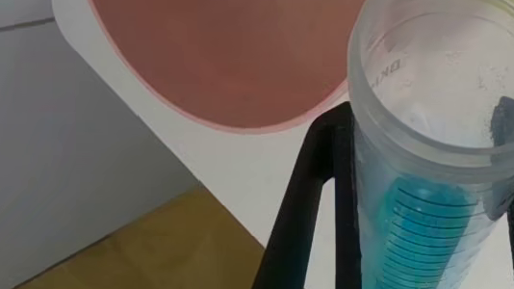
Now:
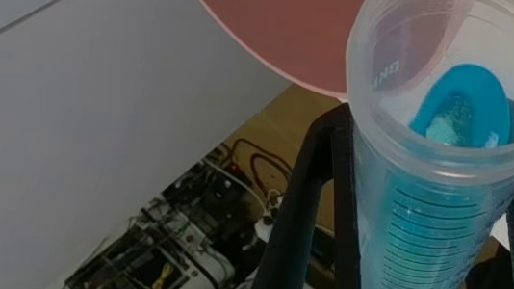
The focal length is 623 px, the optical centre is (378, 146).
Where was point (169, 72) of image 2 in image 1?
[6, 168]
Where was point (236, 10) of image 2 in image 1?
[140, 49]
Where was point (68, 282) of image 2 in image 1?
out of view
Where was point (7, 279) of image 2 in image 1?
out of view
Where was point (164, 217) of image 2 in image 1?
out of view
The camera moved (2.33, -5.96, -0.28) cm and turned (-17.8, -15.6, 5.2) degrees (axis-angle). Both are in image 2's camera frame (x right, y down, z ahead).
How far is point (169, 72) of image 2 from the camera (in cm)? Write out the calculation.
Same point in image 1: (6, 168)
Lens distortion: small
Without the rotation = (6, 168) rotated by (17.8, 15.6, -5.2) degrees = (197, 2)
Shift in y = 2 - 72 = -70 px
Pixels from centre = 2 - 146 = -144 px
Depth = (focal length * move down - pixels from centre * move ahead) / shift = (623 * (-5.96) - (-144) * (-0.28)) / (-70) = (-3713.08 - 40.32) / (-70) = -3753.4 / (-70) = 53.6 cm
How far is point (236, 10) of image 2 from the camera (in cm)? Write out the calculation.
Same point in image 1: (140, 49)
Lens distortion: small
Without the rotation = (140, 49) rotated by (17.8, 15.6, -5.2) degrees = (291, -137)
Shift in y = -137 - 10 = -147 px
Pixels from centre = -137 - 146 = -283 px
Depth = (focal length * move down - pixels from centre * move ahead) / shift = (623 * (-5.96) - (-283) * (-0.28)) / (-147) = (-3713.08 - 79.24) / (-147) = -3792.32 / (-147) = 25.8 cm
